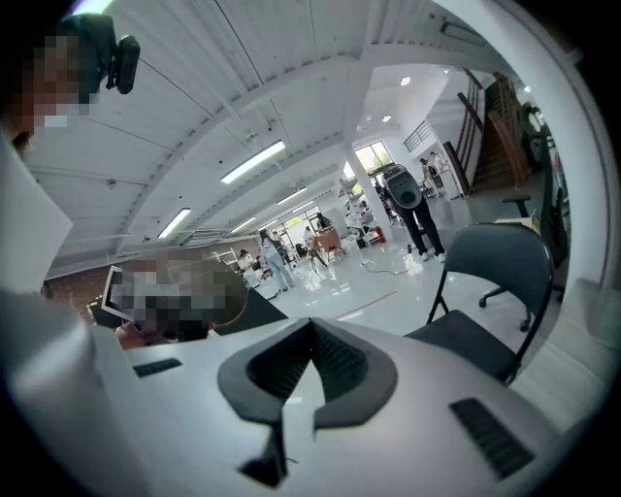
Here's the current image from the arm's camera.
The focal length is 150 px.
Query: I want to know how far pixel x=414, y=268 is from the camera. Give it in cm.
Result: 162.5 cm
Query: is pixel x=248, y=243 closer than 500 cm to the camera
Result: yes
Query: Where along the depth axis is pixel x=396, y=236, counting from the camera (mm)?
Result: 2875 mm
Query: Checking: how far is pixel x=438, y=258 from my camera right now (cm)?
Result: 142.3 cm
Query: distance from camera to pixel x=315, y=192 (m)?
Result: 4.162 m
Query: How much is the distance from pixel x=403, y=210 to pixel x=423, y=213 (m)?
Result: 0.236 m
